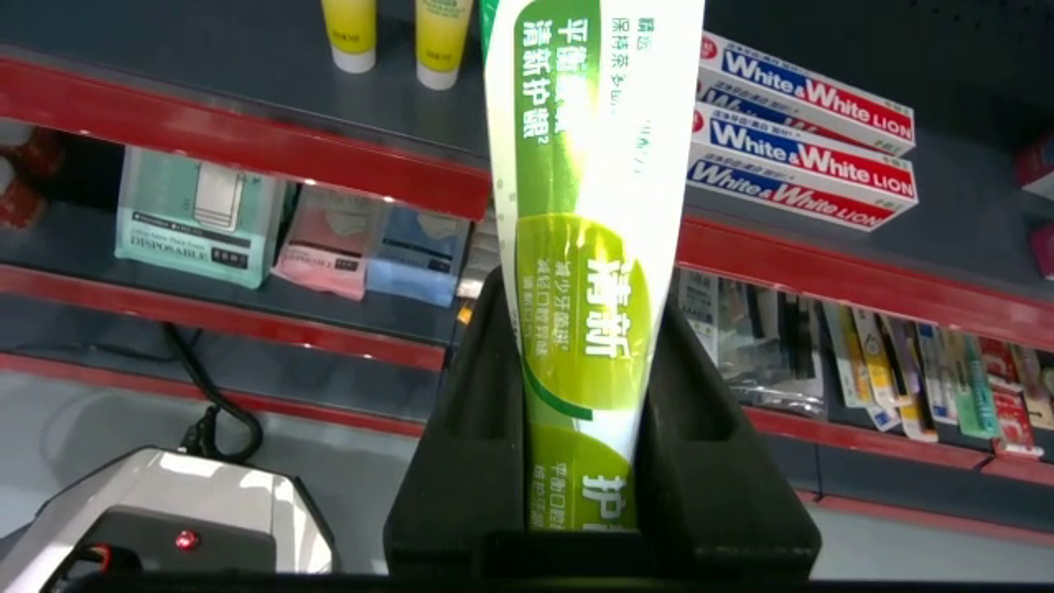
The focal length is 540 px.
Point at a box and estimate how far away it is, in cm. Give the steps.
Pixel: (760, 162)
Edge pixels: (791, 210), (812, 135)
Apparent size = √((812 − 791)² + (210 − 135)²) = 78 px
Physical size ≈ 5.2 cm
Depth = focal length × physical size ÷ apparent size = 540 × 5.2 ÷ 78 = 36.0 cm
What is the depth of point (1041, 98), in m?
0.521
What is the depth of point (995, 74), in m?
0.519
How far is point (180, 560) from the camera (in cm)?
84.1
